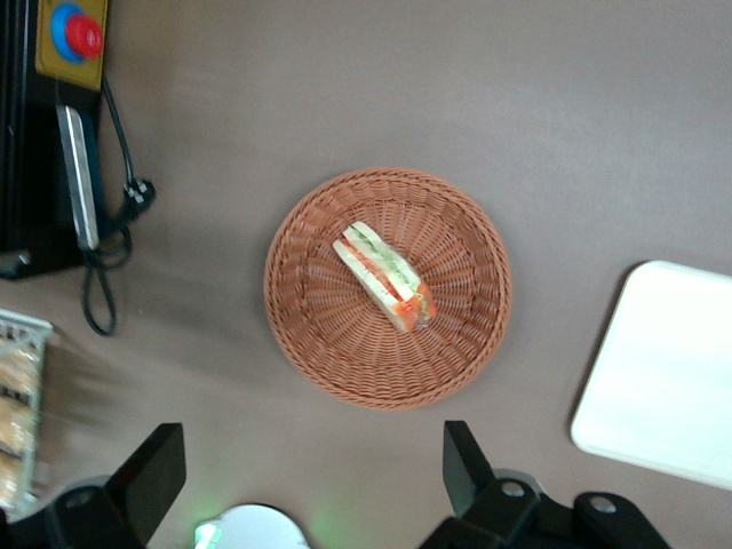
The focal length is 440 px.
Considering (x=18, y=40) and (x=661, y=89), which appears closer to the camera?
(x=18, y=40)

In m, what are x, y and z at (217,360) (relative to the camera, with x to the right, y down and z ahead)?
(-0.213, 0.114, 0.625)

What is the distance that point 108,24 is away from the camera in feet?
1.78

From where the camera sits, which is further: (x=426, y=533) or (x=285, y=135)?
(x=426, y=533)

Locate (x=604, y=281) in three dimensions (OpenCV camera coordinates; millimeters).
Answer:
(294, 2, 551)

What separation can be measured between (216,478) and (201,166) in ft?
1.50

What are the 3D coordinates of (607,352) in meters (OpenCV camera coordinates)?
(0.307, 0.093, 0.567)

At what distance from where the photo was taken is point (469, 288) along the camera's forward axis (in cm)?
55.6

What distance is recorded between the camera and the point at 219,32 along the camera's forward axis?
1.750 ft

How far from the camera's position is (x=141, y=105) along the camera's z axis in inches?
22.07

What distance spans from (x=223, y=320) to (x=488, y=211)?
38.1 cm

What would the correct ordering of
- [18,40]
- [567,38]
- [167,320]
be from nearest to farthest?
1. [18,40]
2. [567,38]
3. [167,320]

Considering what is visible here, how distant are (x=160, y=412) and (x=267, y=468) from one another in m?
0.18

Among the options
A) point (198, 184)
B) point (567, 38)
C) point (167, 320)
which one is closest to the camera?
point (567, 38)

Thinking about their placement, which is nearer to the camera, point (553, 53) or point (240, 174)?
point (553, 53)

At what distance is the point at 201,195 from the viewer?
1.893 ft

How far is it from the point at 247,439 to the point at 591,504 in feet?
2.04

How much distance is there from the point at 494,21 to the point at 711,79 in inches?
9.84

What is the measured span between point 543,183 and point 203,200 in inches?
16.94

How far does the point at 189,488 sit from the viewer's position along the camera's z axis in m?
0.67

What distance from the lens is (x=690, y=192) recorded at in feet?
1.70

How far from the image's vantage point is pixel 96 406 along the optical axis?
2.169ft

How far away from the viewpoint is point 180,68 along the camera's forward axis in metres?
0.55
